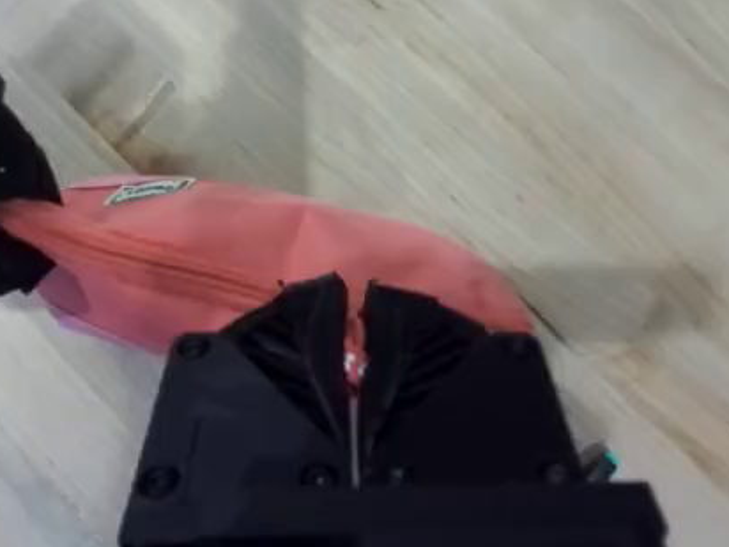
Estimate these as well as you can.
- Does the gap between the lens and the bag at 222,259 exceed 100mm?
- yep
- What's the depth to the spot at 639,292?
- ~306mm
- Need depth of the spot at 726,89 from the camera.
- ~306mm
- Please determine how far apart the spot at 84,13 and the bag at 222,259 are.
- ~187mm
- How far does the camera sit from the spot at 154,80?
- ~327mm
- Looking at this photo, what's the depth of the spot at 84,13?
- ~331mm
